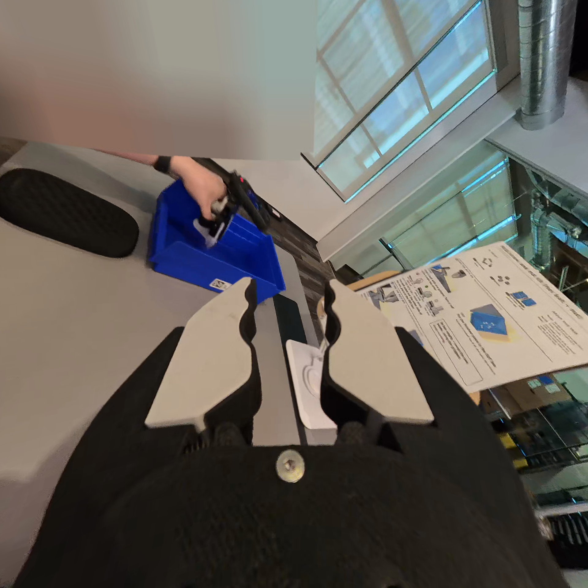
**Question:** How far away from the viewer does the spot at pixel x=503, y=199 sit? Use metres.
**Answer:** 4.28 m.

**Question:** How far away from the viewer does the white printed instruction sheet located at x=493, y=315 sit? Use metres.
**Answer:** 0.47 m.

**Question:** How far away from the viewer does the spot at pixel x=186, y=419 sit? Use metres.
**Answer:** 0.06 m.

